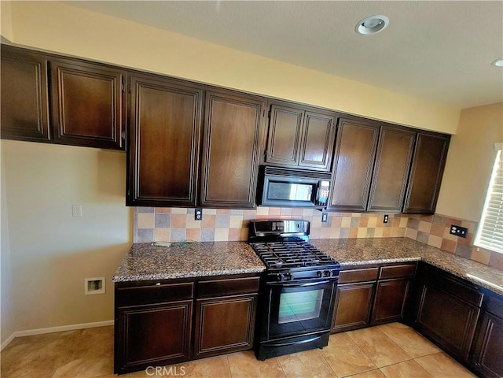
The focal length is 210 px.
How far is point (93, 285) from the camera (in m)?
2.053
